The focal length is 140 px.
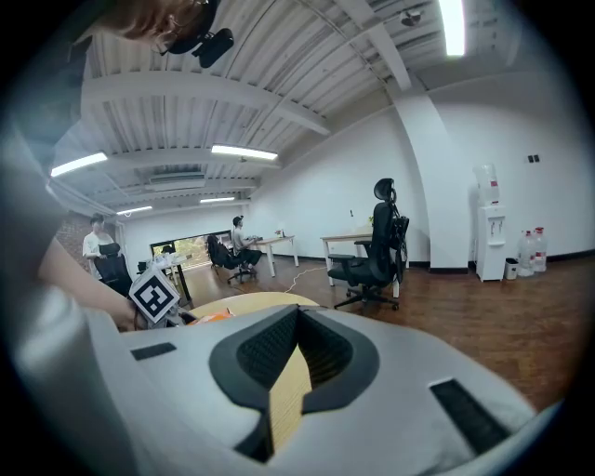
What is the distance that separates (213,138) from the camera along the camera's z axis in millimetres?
2200

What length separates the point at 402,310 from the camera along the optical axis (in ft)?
3.654

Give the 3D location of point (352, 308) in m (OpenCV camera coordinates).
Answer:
(0.594, 0.782, 1.385)

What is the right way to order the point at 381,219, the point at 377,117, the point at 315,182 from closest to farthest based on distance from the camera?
the point at 381,219 → the point at 377,117 → the point at 315,182

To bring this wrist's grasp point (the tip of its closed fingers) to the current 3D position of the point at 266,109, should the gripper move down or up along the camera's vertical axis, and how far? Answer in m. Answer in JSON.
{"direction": "up", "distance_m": 1.831}

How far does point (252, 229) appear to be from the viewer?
5714mm

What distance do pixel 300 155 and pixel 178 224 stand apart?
4.871 m

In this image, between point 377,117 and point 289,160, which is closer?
point 377,117

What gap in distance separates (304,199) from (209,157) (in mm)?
2361

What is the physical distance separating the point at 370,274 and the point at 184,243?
6187 millimetres

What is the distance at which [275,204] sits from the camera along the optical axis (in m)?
4.356

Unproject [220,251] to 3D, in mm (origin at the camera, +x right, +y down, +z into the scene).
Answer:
(-1571, 303, 2642)

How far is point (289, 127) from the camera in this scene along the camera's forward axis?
2472mm

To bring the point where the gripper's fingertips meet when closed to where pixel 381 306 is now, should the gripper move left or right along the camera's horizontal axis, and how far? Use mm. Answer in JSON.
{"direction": "right", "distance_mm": 881}

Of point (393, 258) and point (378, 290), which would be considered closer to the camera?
point (393, 258)

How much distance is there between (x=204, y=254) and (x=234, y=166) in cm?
367.4

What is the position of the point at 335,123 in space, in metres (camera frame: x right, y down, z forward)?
(0.700, -2.159, 2.213)

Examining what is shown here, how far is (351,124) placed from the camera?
6.579 ft

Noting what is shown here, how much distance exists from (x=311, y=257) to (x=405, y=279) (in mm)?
2355

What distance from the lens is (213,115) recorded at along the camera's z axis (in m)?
1.633

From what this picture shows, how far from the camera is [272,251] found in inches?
203.78

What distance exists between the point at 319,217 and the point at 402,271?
235.6 centimetres

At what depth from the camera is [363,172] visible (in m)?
2.221

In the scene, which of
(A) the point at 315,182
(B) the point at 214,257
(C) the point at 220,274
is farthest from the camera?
(C) the point at 220,274

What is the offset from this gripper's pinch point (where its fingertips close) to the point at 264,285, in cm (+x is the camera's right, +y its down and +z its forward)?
(-61.7, 85.9, 237.8)

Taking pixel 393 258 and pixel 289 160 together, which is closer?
pixel 393 258

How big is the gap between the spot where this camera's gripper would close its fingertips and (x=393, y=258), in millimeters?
1299
